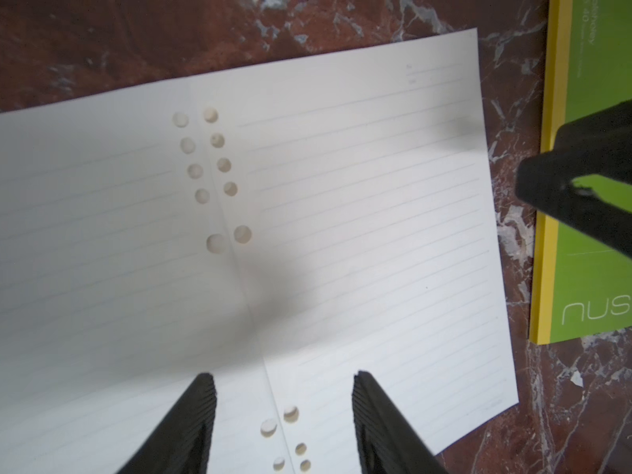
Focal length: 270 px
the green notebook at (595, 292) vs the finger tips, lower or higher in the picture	Higher.
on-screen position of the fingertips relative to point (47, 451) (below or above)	Above.
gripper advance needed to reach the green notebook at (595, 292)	8.1 cm.
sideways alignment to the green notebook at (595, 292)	21.0 cm right.
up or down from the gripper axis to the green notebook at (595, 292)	Down.
